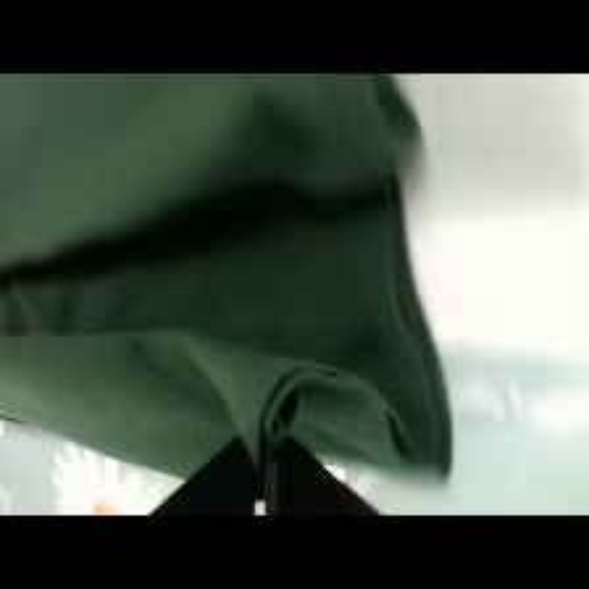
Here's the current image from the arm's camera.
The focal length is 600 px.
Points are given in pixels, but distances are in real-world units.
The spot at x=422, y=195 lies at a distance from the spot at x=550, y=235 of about 4 cm.
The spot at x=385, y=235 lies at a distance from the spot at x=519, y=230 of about 5 cm.
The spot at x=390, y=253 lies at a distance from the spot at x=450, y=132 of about 5 cm.
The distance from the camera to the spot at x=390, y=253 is 22 cm.
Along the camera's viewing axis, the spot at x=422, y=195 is 20 cm out.
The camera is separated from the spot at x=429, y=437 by 24 cm.
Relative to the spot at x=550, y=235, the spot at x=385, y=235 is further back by 3 cm.
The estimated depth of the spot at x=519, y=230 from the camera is 19 cm.
